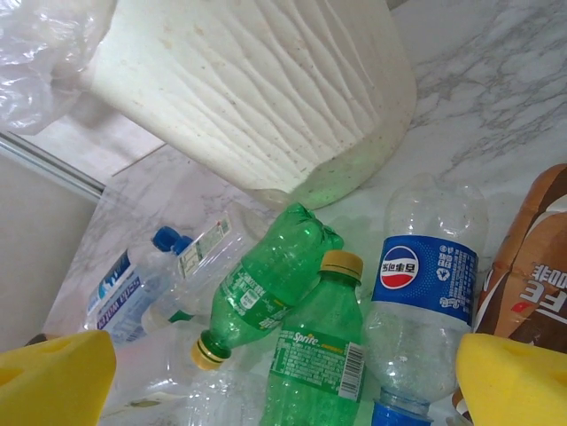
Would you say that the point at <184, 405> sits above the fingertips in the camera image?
Nope.

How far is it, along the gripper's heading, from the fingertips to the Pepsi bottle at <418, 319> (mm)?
77 millimetres ahead.

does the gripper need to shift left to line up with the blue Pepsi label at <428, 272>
nope

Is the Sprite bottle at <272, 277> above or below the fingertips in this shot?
The Sprite bottle at <272, 277> appears above the fingertips in the shot.

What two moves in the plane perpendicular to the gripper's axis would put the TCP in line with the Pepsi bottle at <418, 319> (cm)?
The in-plane displacement from the gripper axis to the Pepsi bottle at <418, 319> amounts to 7.1 centimetres to the right and 5.6 centimetres down.

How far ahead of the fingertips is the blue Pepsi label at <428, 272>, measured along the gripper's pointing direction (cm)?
About 9.3 centimetres along the axis.

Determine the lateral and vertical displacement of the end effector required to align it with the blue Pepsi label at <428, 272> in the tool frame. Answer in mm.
It's 79 millimetres to the right and 37 millimetres down in the gripper's frame.

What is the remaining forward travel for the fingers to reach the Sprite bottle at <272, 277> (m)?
0.156 metres more.

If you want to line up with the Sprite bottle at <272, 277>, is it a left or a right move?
Pretty sure it's left.

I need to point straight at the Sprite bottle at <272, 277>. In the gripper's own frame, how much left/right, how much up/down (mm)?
Aligning the claw with the Sprite bottle at <272, 277> in the end effector's frame takes 11 millimetres to the left and 84 millimetres down.

